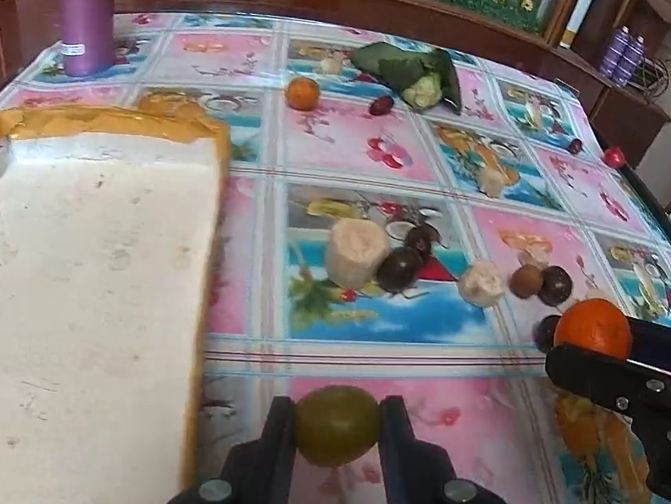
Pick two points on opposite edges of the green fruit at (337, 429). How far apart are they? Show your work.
Real size ~ 2.3 cm
Endpoints: (337, 385), (337, 465)
Size in pixels = 465 - 385 = 80 px
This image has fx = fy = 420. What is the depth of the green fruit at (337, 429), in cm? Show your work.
Depth = focal length * real size / size in pixels = 420 * 2.3 / 80 = 12.1 cm
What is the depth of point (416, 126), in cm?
39.3
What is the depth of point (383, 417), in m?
0.11
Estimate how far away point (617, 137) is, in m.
1.26
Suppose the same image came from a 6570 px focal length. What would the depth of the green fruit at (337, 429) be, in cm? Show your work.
Depth = focal length * real size / size in pixels = 6570 * 2.3 / 80 = 188.9 cm
